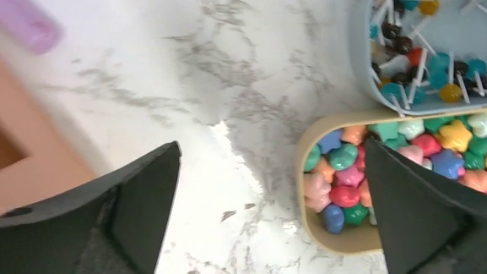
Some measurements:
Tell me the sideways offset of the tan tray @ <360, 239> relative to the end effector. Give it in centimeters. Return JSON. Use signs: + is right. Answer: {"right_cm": 6.9}
